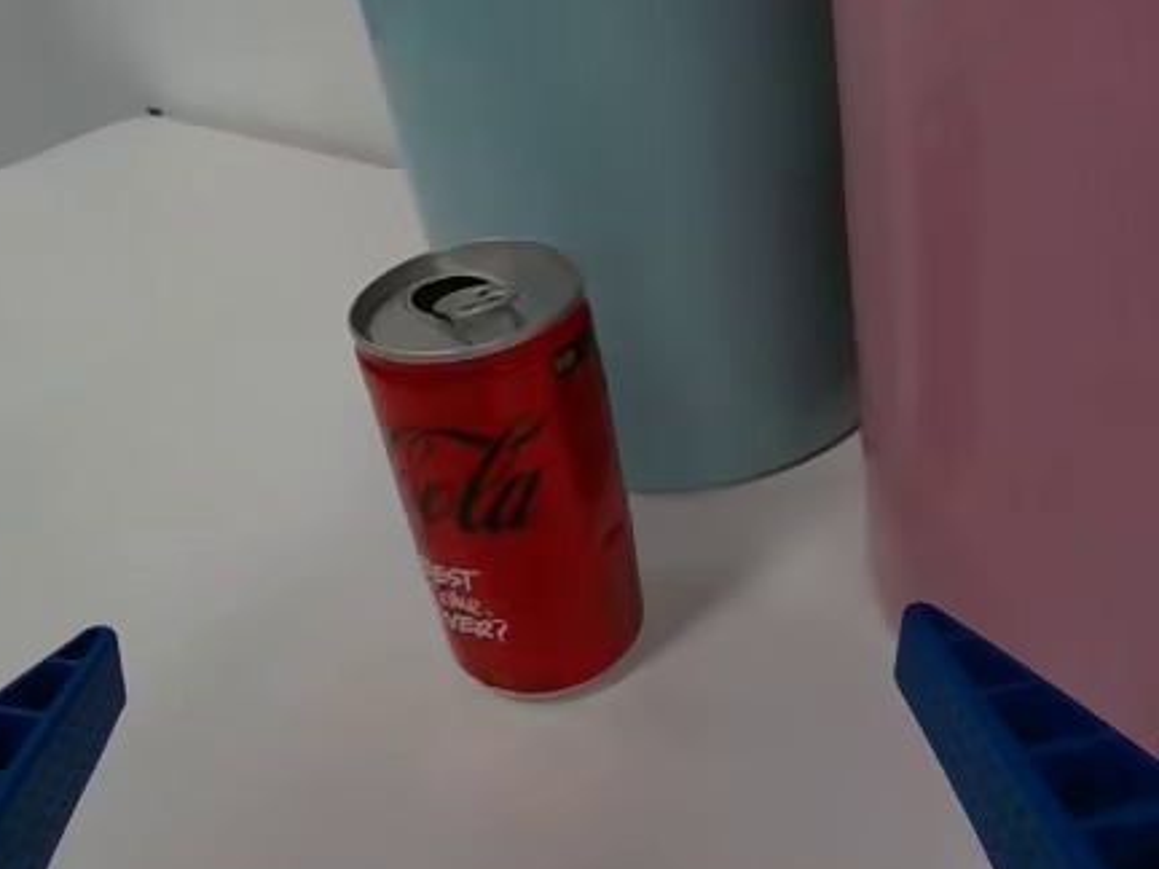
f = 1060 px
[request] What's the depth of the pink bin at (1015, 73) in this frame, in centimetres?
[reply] Maybe 15.7 centimetres.
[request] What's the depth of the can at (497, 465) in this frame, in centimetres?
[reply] Maybe 22.0 centimetres.
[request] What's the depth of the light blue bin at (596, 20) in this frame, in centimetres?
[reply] Maybe 24.5 centimetres.
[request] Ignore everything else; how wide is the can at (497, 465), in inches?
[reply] Maybe 1.9 inches.
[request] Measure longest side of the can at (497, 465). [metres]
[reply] 0.110 metres.
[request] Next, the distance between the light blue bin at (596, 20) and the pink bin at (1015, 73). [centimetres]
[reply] It comes to 11.0 centimetres.
